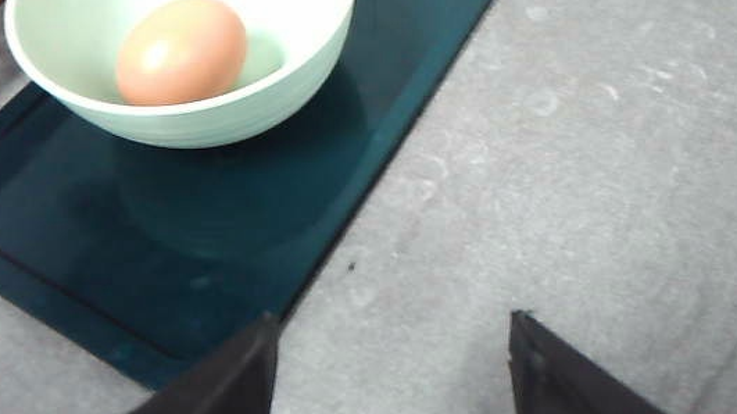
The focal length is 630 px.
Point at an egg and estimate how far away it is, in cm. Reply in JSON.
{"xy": [182, 56], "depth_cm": 24.6}
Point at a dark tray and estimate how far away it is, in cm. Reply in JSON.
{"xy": [146, 250], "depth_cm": 24.6}
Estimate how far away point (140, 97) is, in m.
0.246
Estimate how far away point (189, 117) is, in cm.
21.4
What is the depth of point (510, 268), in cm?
24.5
